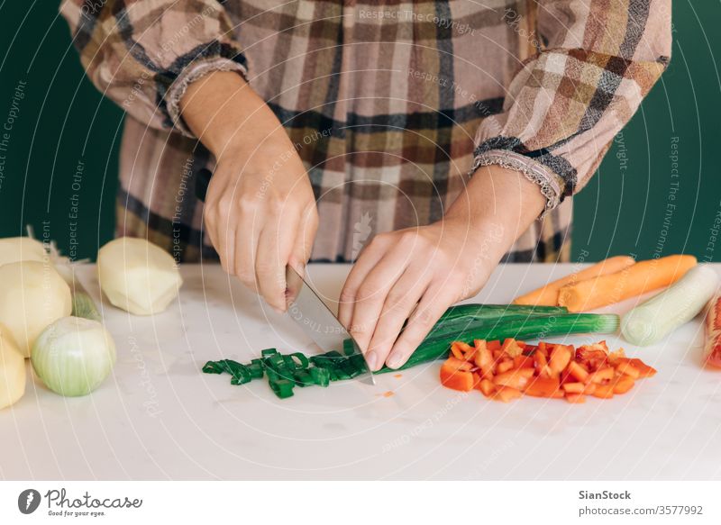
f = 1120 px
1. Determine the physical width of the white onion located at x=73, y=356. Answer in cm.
6.9 centimetres
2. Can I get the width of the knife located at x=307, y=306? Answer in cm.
3.0 centimetres
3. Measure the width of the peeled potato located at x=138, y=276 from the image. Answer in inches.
2.7 inches
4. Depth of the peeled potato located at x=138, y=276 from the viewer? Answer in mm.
1072 millimetres
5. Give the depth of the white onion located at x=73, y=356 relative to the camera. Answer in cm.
92.9 centimetres
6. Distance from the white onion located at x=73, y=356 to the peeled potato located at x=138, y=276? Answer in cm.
15.9 centimetres
